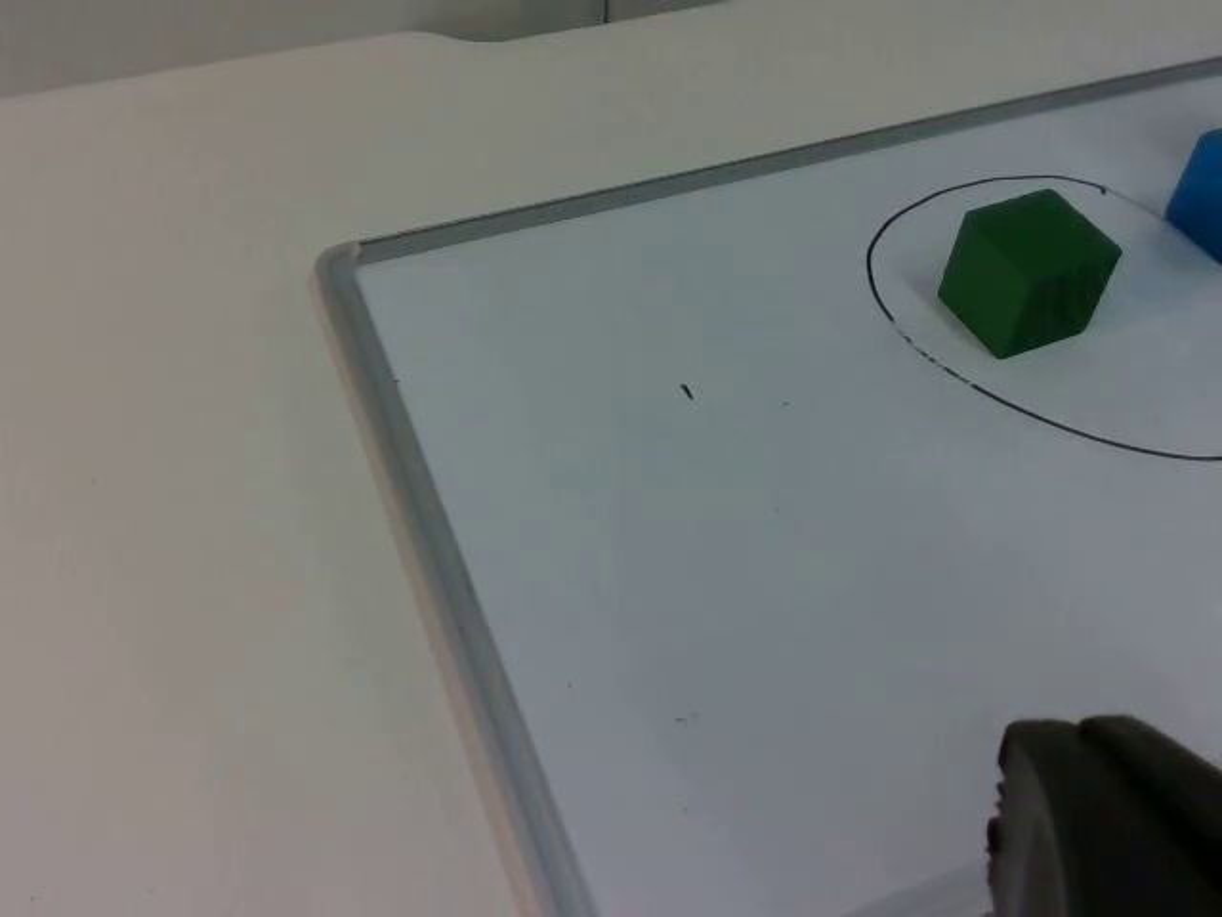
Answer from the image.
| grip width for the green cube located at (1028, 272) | 7.7 centimetres |
